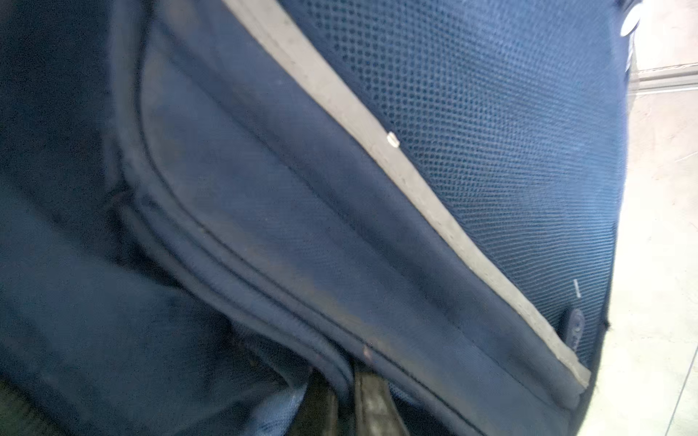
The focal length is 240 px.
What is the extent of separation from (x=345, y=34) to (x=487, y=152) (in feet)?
0.191

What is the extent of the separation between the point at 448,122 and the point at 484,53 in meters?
0.024

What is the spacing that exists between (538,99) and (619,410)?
0.724 m

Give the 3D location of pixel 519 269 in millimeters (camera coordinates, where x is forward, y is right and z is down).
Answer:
(104, 74, 24)

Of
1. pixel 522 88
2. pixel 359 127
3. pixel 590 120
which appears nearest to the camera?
pixel 359 127

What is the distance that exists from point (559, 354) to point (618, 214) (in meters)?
0.084

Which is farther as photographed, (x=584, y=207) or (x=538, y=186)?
(x=584, y=207)

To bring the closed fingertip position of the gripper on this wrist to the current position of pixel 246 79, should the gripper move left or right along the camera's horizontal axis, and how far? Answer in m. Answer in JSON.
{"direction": "left", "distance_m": 0.021}

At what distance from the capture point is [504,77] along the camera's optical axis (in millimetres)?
81

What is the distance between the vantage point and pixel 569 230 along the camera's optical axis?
0.384 feet

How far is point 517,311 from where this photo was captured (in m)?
0.103

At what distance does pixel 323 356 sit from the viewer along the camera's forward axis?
0.075 m

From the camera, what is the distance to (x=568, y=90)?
9.9cm

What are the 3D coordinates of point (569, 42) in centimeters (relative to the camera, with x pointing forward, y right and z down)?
(9.3, 8.5, -5.9)

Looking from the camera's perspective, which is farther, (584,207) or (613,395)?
(613,395)

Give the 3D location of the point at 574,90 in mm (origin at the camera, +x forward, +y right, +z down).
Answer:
(102, 95, -46)

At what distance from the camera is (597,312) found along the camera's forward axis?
13.8 centimetres

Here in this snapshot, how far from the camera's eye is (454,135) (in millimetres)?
76

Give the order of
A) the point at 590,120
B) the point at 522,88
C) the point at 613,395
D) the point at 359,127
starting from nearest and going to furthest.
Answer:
the point at 359,127 → the point at 522,88 → the point at 590,120 → the point at 613,395

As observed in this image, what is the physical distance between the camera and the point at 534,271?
0.109m

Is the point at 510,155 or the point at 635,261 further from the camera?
the point at 635,261

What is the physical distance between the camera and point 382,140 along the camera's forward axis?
6.6 centimetres

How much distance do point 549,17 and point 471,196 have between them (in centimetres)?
6.3

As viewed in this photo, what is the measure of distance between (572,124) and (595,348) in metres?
0.120

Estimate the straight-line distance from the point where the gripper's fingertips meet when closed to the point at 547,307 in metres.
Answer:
0.101

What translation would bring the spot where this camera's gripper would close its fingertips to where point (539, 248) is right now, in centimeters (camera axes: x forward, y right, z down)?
(1.4, 8.6, -3.4)

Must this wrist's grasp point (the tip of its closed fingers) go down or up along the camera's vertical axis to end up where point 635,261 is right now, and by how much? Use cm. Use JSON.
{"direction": "down", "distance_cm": 5.3}
